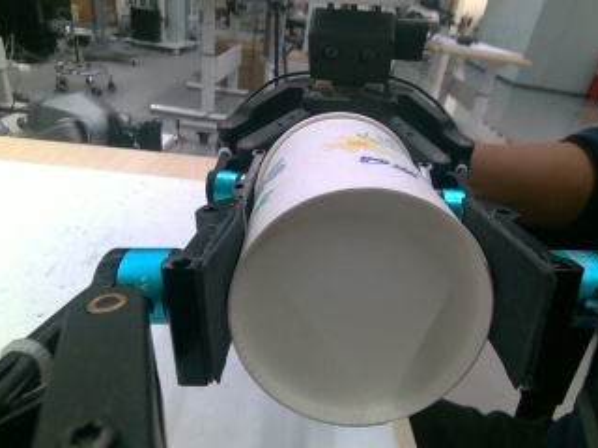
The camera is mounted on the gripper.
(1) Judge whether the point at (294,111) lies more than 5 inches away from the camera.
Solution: yes
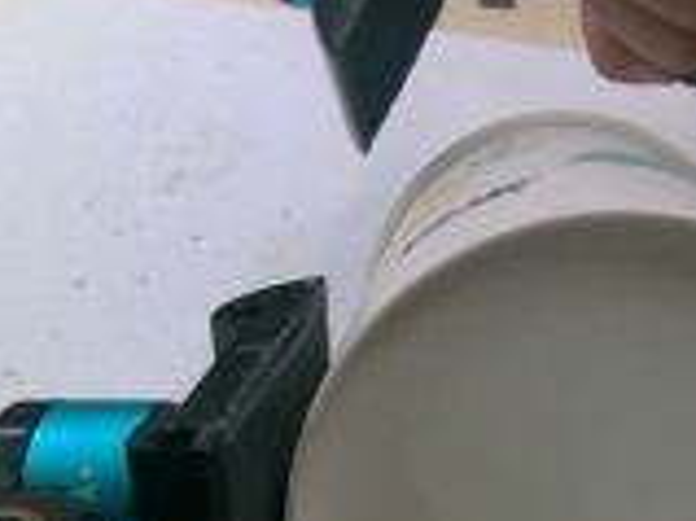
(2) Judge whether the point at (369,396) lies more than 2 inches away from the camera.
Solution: yes
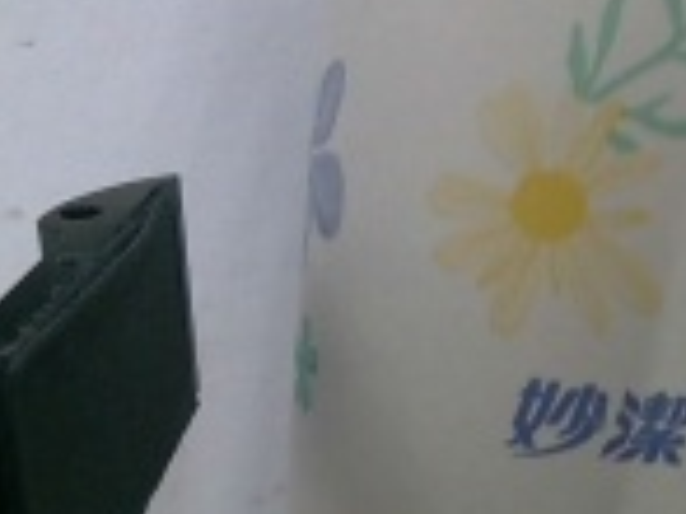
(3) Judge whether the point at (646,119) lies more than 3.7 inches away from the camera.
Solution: no
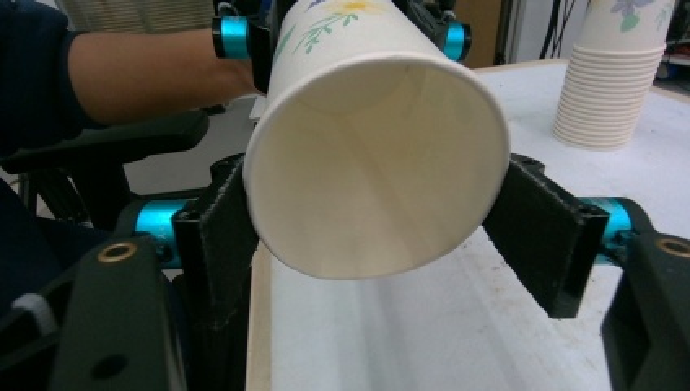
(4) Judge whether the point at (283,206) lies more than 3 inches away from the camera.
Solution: yes
